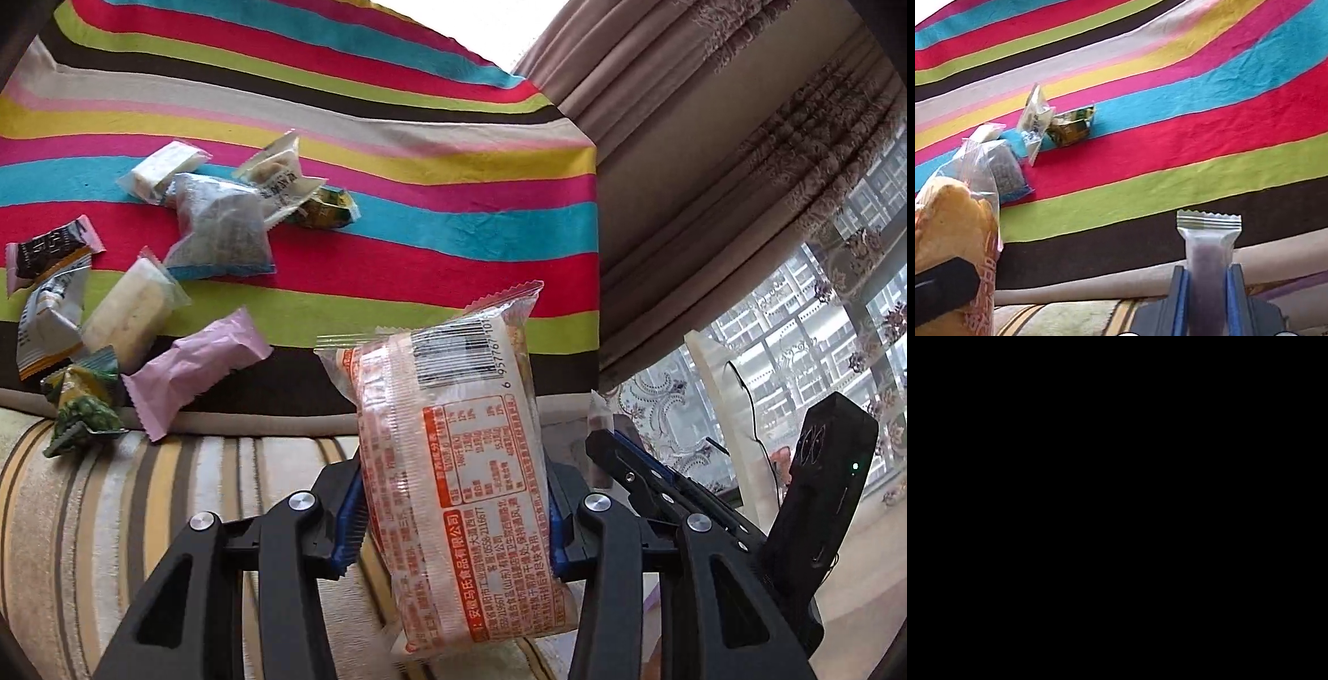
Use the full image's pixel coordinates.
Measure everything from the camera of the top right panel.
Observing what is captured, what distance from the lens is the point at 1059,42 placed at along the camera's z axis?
560 mm

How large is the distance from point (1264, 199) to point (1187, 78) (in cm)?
18.9

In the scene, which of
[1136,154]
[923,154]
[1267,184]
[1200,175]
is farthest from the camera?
[923,154]

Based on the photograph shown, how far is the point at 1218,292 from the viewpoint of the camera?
11.0 cm

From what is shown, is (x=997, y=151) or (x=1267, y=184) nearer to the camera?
(x=1267, y=184)

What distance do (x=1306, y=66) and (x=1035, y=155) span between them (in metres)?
0.28

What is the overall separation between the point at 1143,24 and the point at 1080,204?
0.33m

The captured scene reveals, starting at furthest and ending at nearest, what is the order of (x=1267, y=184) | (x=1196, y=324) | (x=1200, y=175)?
(x=1200, y=175) > (x=1267, y=184) > (x=1196, y=324)

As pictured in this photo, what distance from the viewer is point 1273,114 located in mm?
279

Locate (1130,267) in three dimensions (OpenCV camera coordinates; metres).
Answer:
(0.005, 0.067, 0.228)

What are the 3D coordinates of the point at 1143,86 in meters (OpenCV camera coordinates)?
(0.023, -0.094, 0.389)

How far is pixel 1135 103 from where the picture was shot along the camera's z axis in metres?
0.37

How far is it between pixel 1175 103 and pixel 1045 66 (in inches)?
10.96

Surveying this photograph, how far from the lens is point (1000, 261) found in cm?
27.6

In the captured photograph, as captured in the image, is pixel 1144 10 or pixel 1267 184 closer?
pixel 1267 184

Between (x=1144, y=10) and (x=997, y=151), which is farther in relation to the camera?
(x=1144, y=10)

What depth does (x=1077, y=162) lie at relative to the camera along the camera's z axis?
0.33 metres

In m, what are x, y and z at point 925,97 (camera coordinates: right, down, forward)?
(-0.405, -0.143, 0.603)

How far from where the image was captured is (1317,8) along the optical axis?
0.27 m

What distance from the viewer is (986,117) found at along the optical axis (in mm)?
486

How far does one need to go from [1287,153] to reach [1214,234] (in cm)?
16.3

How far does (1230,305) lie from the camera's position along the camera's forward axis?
9.2cm

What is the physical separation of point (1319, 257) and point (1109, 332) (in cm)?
14.0
